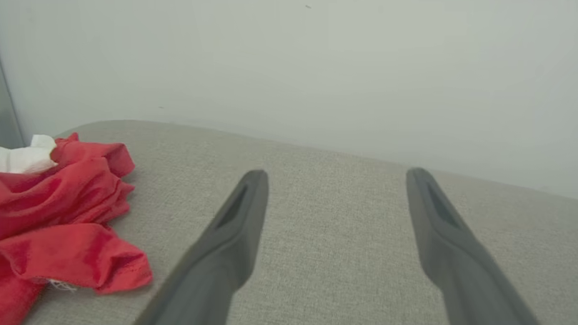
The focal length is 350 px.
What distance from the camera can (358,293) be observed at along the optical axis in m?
0.263

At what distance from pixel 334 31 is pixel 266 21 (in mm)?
114

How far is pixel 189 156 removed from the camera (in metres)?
0.436

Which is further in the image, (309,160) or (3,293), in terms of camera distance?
(309,160)

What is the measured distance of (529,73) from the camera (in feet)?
1.704

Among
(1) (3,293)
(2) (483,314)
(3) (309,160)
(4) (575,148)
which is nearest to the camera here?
(2) (483,314)

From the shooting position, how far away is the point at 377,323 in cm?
24.1

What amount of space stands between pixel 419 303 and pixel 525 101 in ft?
1.546

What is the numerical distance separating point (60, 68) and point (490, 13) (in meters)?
0.796

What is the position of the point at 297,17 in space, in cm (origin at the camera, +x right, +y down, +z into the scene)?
(1.3, -24.1, 57.9)

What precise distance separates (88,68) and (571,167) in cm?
94.3

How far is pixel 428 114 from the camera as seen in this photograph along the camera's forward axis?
59.7 centimetres

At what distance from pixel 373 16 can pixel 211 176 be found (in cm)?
36.4

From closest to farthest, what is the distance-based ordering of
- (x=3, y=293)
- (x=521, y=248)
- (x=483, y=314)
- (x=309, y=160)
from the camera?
(x=483, y=314)
(x=3, y=293)
(x=521, y=248)
(x=309, y=160)

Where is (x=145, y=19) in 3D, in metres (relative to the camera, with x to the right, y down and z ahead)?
(-0.250, -0.251, 0.650)

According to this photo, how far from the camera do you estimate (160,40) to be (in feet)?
2.170

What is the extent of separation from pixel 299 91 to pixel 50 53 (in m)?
0.489

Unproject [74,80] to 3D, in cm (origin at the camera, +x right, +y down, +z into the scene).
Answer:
(-41.9, -16.3, 75.1)

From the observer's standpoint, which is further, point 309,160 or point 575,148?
point 575,148

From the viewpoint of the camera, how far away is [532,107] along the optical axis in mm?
544

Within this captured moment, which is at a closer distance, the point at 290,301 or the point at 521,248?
the point at 290,301

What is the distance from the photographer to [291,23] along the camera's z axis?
1.924 ft

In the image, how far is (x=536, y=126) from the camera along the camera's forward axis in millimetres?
556
